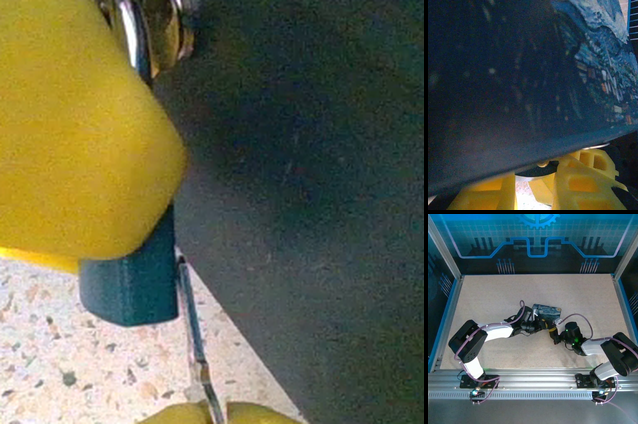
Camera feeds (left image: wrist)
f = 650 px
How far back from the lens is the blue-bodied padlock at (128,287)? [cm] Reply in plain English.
Roughly 7.9 centimetres from the viewpoint.

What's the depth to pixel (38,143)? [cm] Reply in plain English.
Roughly 6.6 centimetres from the viewpoint.

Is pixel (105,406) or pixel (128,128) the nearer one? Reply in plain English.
Pixel (128,128) sits closer.

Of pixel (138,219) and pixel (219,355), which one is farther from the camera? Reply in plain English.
Pixel (219,355) is the more distant one.

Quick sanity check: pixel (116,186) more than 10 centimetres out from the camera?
no

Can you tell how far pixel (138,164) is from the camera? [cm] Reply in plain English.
Roughly 7.7 centimetres from the viewpoint.

